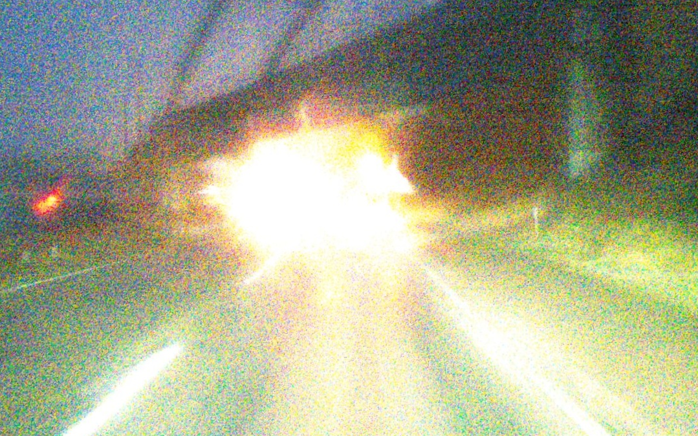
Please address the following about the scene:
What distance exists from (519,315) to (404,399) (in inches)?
207

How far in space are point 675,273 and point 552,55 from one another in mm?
25816

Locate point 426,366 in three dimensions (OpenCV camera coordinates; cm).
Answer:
(70, 127, 937)

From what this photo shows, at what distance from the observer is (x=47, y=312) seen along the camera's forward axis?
14.2 metres

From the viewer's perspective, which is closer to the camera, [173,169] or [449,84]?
[449,84]

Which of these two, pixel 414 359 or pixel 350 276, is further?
pixel 350 276

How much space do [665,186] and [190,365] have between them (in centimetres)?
1160

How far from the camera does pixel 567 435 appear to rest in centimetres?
690

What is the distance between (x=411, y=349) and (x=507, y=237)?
21550mm

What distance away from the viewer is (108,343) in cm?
1095

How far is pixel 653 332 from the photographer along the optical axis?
10701mm

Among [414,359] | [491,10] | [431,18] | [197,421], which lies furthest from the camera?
[431,18]

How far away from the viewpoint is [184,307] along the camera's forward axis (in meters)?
14.8

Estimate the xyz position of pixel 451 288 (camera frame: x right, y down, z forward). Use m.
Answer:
(1.75, 1.15, 17.85)

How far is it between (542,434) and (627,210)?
14.3m

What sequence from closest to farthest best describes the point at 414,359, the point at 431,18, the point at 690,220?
the point at 414,359
the point at 690,220
the point at 431,18

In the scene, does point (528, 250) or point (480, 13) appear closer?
point (528, 250)

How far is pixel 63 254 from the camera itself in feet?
79.3

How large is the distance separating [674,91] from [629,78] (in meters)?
1.33

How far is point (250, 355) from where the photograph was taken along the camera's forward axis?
34.0 feet

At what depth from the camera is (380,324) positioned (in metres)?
12.9

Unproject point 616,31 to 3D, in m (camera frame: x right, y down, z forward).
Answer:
(7.43, -4.93, 28.75)

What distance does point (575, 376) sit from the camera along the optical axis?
914 centimetres
